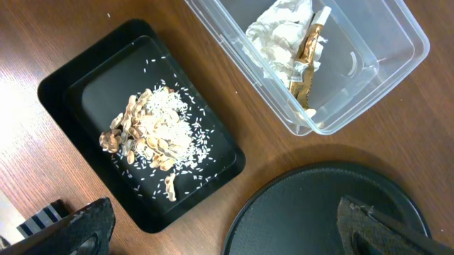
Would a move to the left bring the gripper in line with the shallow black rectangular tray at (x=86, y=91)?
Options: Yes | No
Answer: Yes
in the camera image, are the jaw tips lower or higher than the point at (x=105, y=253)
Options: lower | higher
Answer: higher
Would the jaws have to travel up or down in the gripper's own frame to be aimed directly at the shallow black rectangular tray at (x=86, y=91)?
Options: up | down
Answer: down
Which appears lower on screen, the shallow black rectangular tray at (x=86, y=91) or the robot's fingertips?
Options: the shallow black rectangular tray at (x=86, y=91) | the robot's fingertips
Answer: the robot's fingertips
